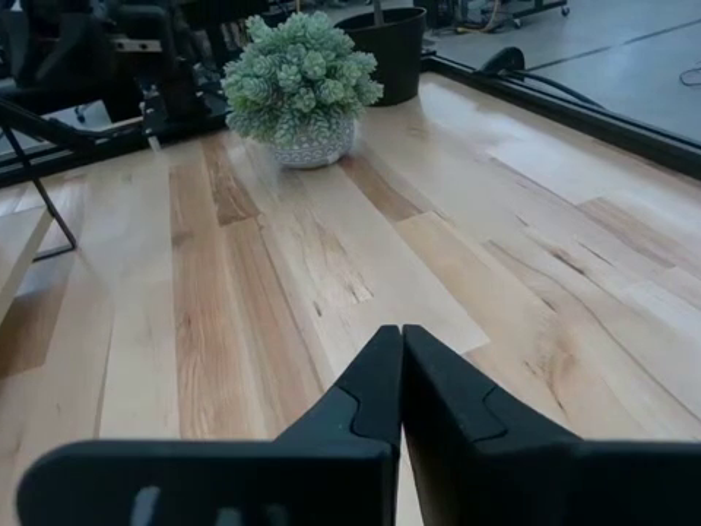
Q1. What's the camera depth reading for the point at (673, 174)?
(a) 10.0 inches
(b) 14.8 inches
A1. b

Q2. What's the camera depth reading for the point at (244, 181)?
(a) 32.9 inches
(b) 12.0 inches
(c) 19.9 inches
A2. c

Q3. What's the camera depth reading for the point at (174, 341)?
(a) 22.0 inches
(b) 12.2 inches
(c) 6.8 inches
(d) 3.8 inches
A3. b

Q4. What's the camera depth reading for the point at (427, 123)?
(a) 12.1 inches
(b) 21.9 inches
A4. b

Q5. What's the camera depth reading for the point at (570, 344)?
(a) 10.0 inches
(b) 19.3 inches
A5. a

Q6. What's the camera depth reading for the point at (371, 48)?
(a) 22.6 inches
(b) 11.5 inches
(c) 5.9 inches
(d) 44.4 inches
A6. a

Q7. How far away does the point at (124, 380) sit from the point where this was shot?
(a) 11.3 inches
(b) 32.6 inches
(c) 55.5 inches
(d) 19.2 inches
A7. a

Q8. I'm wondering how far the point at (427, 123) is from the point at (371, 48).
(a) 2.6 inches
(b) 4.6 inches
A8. b

